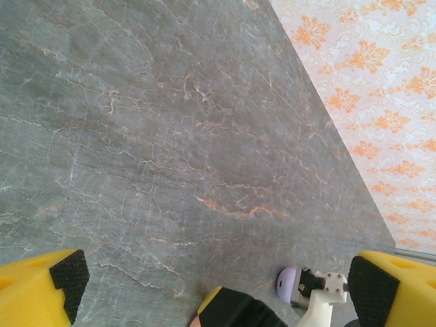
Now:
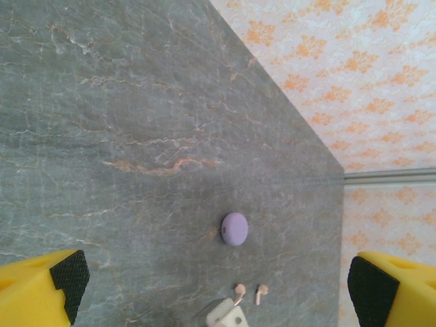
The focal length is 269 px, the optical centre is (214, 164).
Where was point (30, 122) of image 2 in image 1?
[154, 154]
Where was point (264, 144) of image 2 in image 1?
[327, 204]
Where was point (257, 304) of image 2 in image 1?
out of view
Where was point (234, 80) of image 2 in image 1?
[311, 139]
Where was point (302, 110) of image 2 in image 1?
[365, 176]
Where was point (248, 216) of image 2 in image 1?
hidden
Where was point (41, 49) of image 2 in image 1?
[175, 94]
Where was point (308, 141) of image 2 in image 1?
[366, 208]
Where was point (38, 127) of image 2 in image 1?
[158, 159]
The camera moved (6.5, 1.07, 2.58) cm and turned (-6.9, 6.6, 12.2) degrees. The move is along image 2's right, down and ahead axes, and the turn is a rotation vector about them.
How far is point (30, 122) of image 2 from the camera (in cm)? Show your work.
Match in image 1: (154, 154)
Lens distortion: small
Without the rotation = (154, 154) rotated by (6.9, -6.6, -12.2) degrees = (116, 138)
Parallax in x = 116 − 30 = 86 px
Pixels from centre = 116 − 214 = -98 px
Depth = (focal length × move right − pixels from centre × move ahead) / parallax = (269 × 6.5 − (-98) × 2.58) / 86 = (1748.5 − (-252.84)) / 86 = 2001.34 / 86 = 23.3 cm
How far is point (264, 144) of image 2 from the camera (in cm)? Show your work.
Match in image 1: (327, 204)
Lens distortion: small
Without the rotation = (327, 204) rotated by (6.9, -6.6, -12.2) degrees = (294, 150)
Parallax in x = 294 − 264 = 30 px
Pixels from centre = 294 − 214 = 80 px
Depth = (focal length × move right − pixels from centre × move ahead) / parallax = (269 × 6.5 − 80 × 2.58) / 30 = (1748.5 − 206.4) / 30 = 1542.1 / 30 = 51.4 cm
